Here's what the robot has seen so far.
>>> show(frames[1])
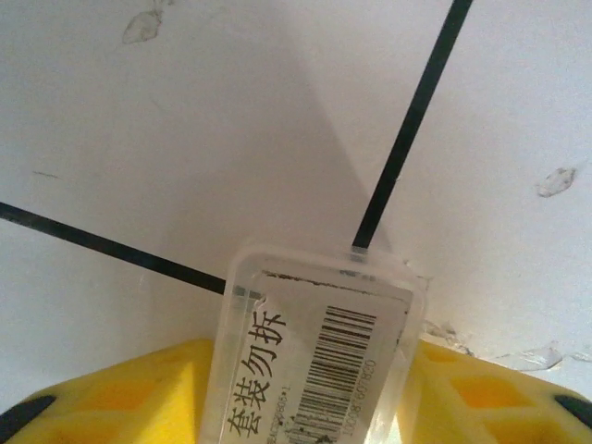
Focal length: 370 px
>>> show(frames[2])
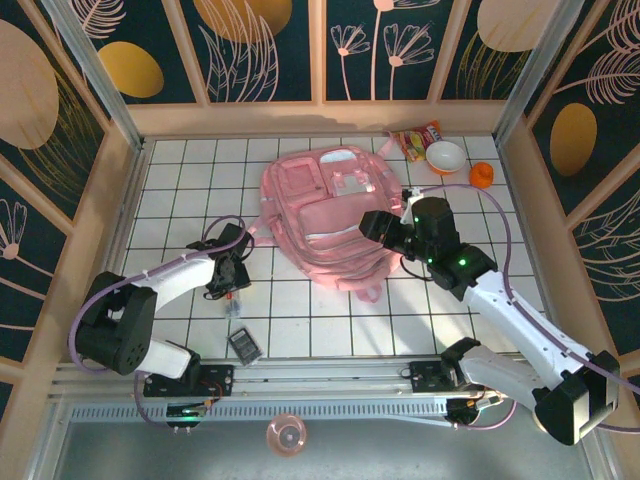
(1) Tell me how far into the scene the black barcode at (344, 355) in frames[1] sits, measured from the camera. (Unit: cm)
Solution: 7.5
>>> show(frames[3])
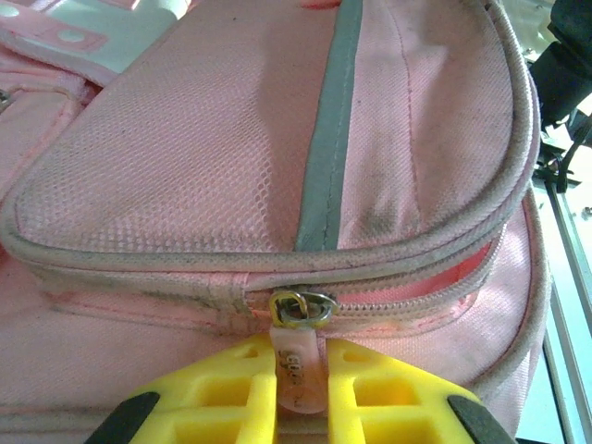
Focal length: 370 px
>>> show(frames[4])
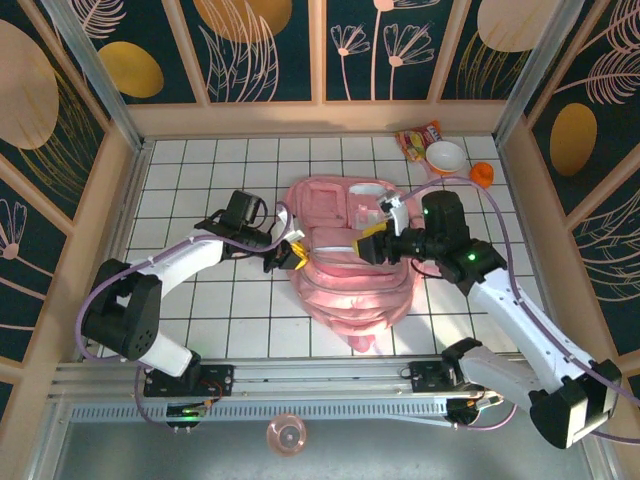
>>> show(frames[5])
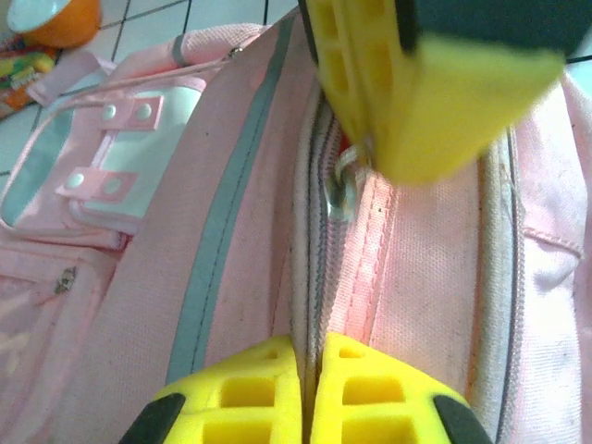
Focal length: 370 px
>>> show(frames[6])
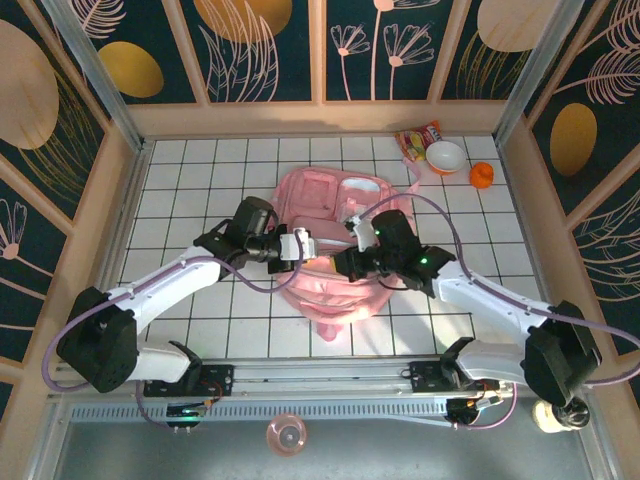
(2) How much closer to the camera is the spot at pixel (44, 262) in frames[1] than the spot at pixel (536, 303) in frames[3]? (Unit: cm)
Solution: 2.6
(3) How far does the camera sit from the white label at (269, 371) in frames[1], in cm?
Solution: 7.6
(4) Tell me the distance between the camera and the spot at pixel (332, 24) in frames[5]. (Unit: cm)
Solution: 9.1
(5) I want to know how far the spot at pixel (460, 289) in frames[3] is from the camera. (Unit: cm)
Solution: 9.4
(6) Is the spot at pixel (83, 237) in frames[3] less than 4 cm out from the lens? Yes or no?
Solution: no
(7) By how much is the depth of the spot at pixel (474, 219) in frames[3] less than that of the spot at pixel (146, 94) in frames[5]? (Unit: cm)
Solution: 15.9
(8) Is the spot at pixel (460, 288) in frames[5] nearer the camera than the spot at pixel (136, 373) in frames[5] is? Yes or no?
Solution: yes
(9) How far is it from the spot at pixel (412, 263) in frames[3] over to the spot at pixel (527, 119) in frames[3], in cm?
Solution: 5.2
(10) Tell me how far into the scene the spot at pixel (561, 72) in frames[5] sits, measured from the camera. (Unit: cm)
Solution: 6.9
